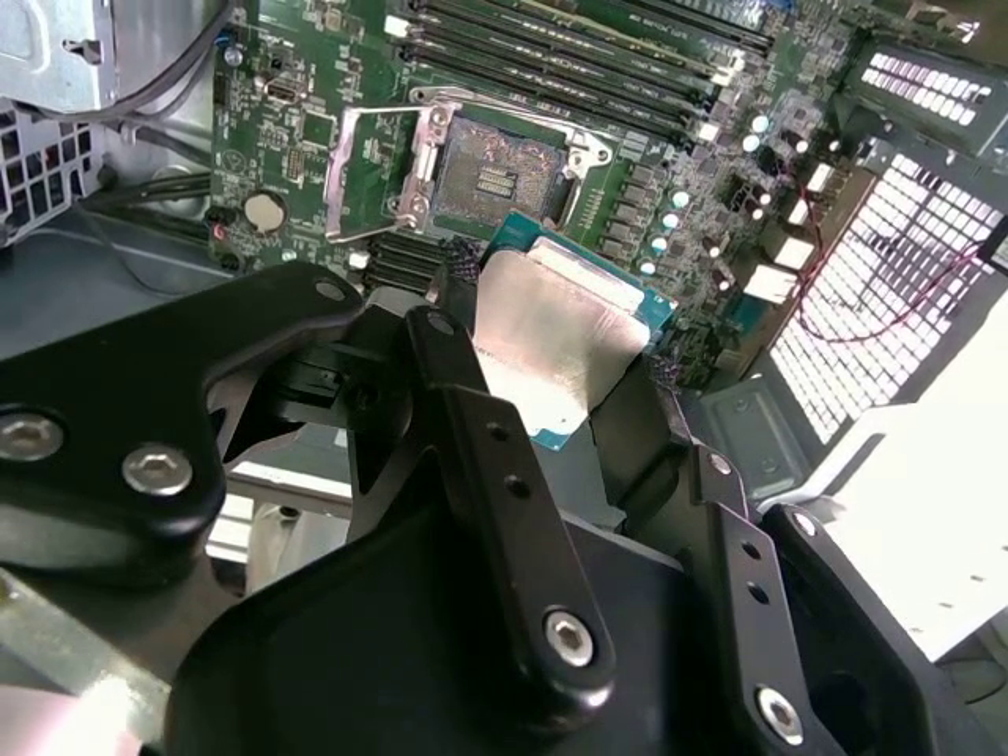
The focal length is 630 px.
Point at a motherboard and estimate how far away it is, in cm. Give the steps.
Pixel: (386, 126)
Edge pixels: (213, 193), (794, 193)
Apparent size = 794 - 213 = 581 px
Actual size ≈ 30.2 cm
Distance from the camera = focal length · actual size / apparent size = 630 · 30.2 / 581 = 32.7 cm
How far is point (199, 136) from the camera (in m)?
0.325
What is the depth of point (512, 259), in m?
0.139
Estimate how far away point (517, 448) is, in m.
0.086
